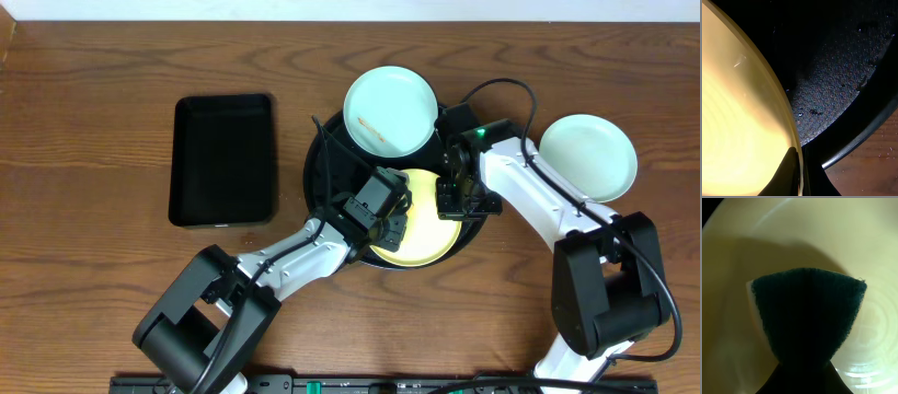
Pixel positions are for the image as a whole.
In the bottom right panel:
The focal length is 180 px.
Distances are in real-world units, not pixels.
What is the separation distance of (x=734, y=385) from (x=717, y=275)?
0.206 feet

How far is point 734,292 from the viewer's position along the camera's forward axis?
0.10m

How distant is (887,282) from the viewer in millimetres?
101

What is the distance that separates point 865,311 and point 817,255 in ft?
0.14

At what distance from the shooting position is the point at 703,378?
96 millimetres

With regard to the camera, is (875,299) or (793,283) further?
(875,299)

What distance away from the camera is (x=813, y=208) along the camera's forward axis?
0.09 meters

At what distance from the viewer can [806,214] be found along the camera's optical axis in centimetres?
9.3

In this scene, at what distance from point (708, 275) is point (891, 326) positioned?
0.11 meters

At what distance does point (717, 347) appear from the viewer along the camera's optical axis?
0.10 metres

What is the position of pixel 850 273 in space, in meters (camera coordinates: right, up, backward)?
(0.029, 0.013, -0.101)

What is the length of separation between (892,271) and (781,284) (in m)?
0.07

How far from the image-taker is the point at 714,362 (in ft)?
0.32

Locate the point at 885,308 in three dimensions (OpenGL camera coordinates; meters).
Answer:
(0.050, -0.007, -0.102)

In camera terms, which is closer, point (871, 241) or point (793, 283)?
point (793, 283)

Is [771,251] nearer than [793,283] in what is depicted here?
No

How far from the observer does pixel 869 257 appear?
10.0cm
